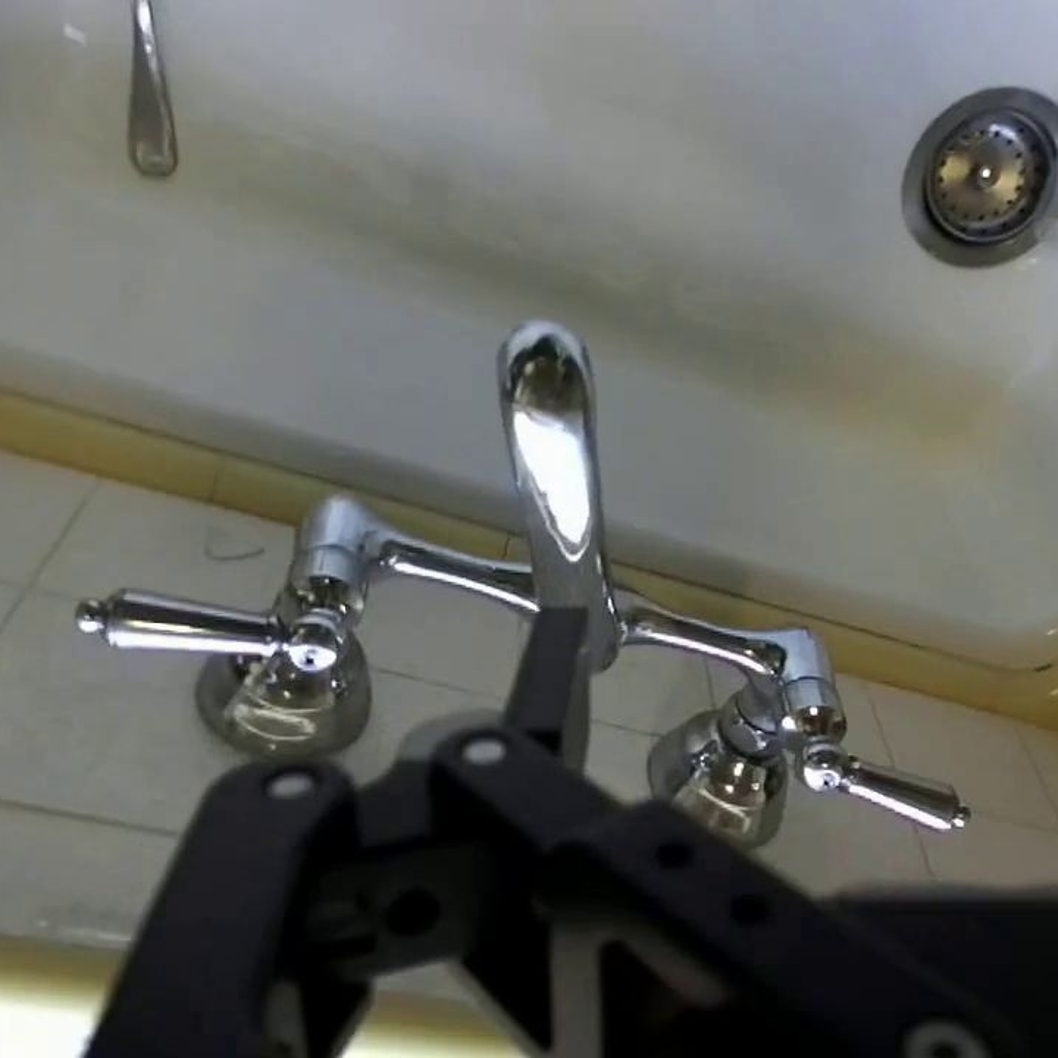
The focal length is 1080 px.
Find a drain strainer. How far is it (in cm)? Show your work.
Location: (989, 163)
Edge pixels: (987, 91), (987, 265)
Span in the image = 265 − 91 = 174 px
Actual span ≈ 10.6 cm
Depth = focal length × actual span / span in the image = 1080 × 10.6 / 174 = 65.8 cm
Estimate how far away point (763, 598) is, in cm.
63.8
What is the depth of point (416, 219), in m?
0.656
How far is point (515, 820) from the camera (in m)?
0.103
